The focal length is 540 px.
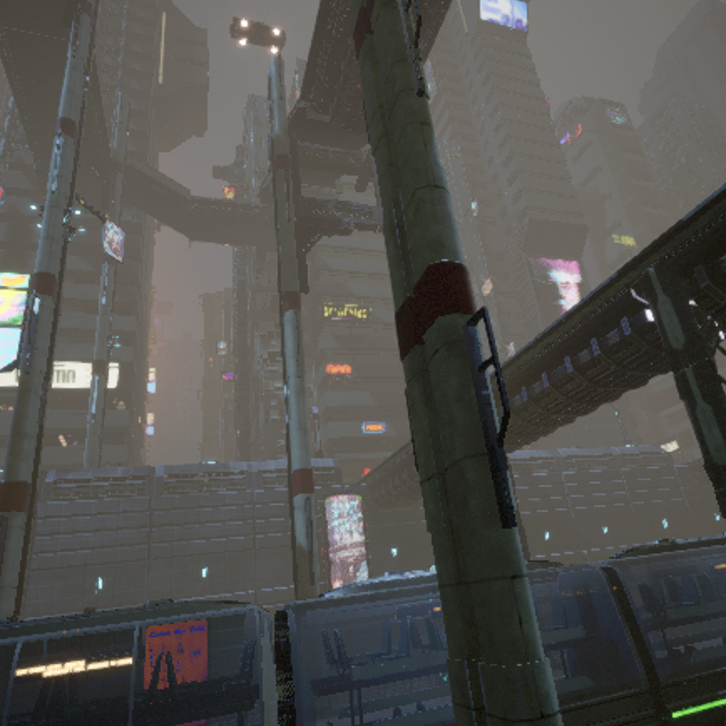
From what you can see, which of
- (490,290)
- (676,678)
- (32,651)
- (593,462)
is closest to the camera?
(676,678)

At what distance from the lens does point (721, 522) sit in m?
44.8

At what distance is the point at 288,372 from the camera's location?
25542 mm

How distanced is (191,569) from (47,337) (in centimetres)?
1644

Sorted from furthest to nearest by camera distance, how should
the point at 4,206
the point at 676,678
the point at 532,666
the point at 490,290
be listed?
the point at 490,290 → the point at 4,206 → the point at 676,678 → the point at 532,666

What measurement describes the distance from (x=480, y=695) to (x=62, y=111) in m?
31.0

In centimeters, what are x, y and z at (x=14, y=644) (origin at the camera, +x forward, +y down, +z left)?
(1904, 975, 1201)

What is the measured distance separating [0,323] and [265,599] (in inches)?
811

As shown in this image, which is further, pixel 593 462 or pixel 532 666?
pixel 593 462

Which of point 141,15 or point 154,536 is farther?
point 141,15

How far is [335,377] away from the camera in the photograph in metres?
50.7

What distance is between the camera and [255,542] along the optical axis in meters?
33.9

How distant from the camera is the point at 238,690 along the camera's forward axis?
987cm

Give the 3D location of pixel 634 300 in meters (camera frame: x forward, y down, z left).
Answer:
(14.64, -1.76, -7.64)

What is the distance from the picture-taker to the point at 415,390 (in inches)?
409

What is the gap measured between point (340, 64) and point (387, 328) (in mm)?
30535

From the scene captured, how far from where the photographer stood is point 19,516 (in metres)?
19.8

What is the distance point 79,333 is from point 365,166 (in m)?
30.3

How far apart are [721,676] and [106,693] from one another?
81.3 feet

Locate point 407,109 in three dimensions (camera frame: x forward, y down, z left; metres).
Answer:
(11.46, -5.42, -0.98)

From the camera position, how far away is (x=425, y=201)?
34.1 feet

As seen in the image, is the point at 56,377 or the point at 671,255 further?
the point at 56,377

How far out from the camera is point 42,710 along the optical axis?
31.0 feet
